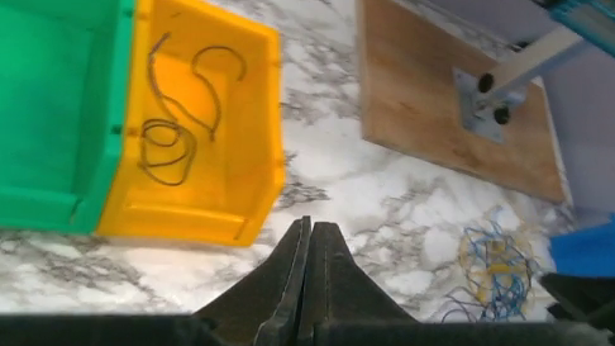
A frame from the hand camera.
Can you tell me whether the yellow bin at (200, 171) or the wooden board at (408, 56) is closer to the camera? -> the yellow bin
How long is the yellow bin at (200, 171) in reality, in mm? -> 181 millimetres
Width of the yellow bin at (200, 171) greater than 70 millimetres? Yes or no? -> yes
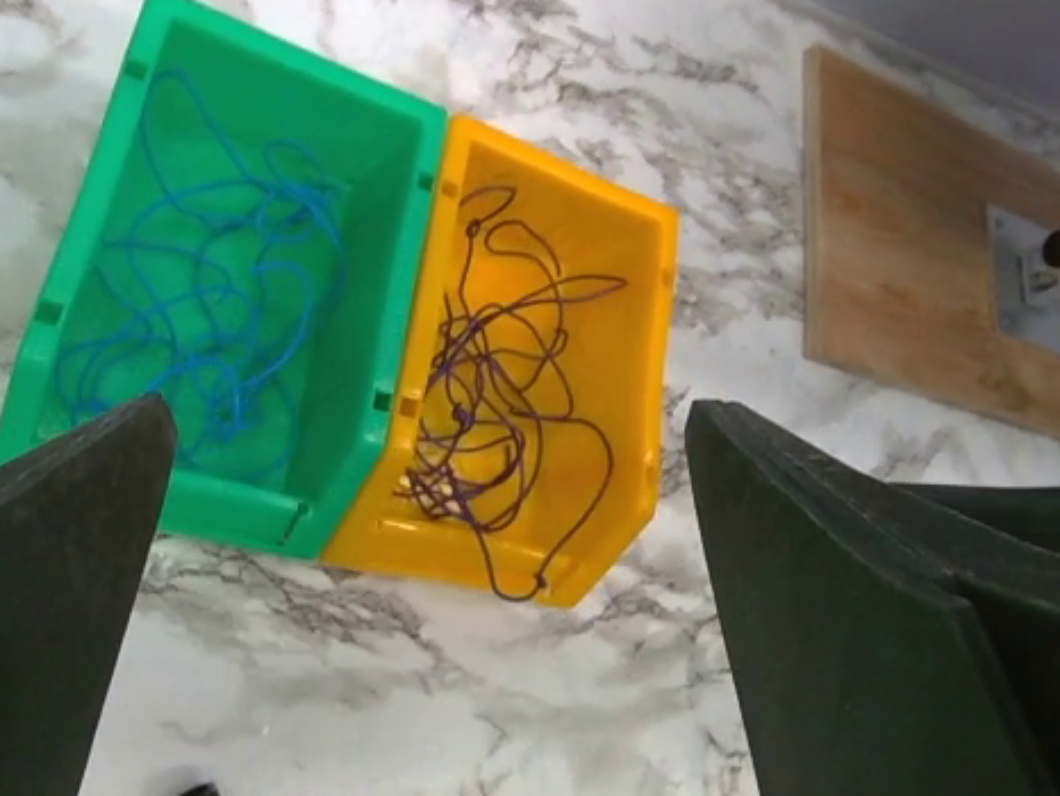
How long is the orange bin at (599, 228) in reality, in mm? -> 180 millimetres
